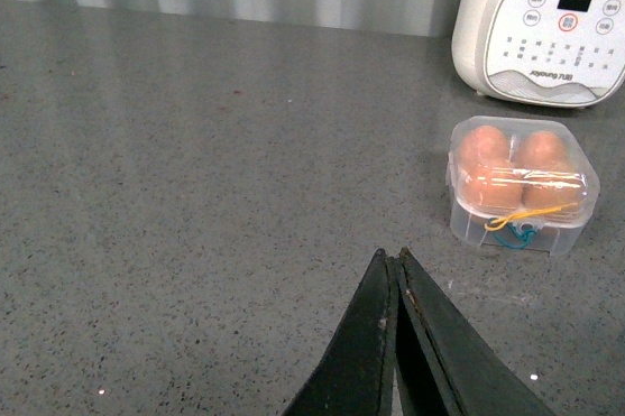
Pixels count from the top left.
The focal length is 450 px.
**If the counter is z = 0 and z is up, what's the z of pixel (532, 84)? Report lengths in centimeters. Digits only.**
3.9

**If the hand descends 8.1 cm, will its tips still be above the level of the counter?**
Yes.

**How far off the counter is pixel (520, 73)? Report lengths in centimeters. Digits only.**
5.0

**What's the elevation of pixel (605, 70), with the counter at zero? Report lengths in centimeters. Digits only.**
6.4

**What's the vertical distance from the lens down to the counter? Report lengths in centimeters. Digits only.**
23.4

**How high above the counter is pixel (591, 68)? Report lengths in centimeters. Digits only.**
6.5

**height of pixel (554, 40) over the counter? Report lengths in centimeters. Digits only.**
9.2

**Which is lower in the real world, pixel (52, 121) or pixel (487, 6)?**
pixel (52, 121)

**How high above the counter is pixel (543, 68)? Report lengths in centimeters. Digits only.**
6.0

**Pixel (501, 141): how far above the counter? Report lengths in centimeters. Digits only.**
6.0

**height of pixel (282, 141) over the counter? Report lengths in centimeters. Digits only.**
0.0

